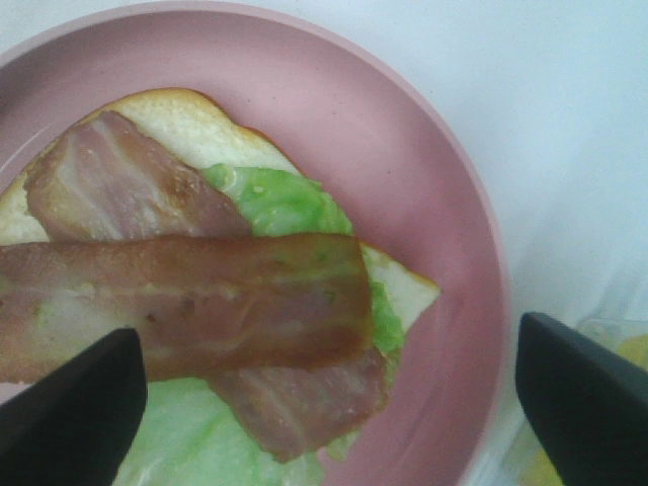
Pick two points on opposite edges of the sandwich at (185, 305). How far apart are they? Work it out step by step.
True span ≈ 13.8 cm
Opposite edges: (27, 167), (348, 447)
Span in pixels = √((348 − 27)² + (447 − 167)²) = 426 px
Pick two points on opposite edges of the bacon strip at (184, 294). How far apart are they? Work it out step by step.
True span ≈ 4.3 cm
Opposite edges: (183, 237), (186, 375)
Span in pixels = √((186 − 183)² + (375 − 237)²) = 138 px
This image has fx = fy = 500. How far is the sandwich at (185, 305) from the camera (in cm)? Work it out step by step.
Depth = focal length × true span ÷ span in pixels = 500 × 13.8 ÷ 426 = 16.2 cm
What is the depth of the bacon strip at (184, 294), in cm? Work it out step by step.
Depth = focal length × true span ÷ span in pixels = 500 × 4.3 ÷ 138 = 15.6 cm
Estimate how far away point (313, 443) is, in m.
0.17
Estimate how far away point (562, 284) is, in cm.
22.6
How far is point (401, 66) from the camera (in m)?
0.21
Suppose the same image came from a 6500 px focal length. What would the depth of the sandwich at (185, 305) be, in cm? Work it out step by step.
Depth = focal length × true span ÷ span in pixels = 6500 × 13.8 ÷ 426 = 210.6 cm
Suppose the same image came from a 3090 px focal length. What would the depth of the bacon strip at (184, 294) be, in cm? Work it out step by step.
Depth = focal length × true span ÷ span in pixels = 3090 × 4.3 ÷ 138 = 96.3 cm
